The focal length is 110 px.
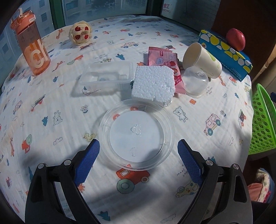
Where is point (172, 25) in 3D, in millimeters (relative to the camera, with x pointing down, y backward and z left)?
(-521, -460, -199)

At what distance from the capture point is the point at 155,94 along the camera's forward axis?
14.5cm

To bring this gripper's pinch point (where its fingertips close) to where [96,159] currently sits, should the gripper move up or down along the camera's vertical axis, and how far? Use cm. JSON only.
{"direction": "down", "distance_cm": 2.7}

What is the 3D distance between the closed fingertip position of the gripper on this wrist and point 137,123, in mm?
26

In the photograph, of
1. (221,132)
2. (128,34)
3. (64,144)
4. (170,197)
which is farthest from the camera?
(128,34)

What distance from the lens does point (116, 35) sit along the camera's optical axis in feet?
0.99

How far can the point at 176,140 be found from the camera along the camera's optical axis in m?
0.14

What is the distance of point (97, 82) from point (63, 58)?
20.3cm

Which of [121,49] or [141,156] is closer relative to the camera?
[141,156]

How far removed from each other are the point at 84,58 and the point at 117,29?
0.767 feet

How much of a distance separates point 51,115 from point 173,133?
20.5cm

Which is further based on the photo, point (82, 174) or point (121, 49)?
point (121, 49)

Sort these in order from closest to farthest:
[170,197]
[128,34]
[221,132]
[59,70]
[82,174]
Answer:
[82,174] < [170,197] < [221,132] < [59,70] < [128,34]

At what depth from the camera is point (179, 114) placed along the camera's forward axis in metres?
0.16

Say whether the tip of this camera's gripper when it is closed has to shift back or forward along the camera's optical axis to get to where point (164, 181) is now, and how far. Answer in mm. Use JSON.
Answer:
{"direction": "back", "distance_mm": 19}

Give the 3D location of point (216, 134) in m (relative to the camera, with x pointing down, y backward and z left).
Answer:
(0.041, -0.145, -0.135)

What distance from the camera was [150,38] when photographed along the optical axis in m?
0.30

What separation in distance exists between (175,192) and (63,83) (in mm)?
275

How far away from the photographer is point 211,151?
13.1 centimetres

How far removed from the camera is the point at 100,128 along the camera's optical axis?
14.1 centimetres

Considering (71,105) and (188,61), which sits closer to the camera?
(71,105)

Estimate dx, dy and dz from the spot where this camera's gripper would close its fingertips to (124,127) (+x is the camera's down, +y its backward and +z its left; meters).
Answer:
(-0.013, -0.015, 0.020)

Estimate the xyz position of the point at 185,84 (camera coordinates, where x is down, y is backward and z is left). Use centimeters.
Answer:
(-5.3, -19.1, -9.2)

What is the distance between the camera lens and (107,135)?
0.14 meters

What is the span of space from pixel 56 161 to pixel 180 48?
1.361ft

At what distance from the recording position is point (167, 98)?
143 mm

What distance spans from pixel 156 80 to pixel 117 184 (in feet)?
0.50
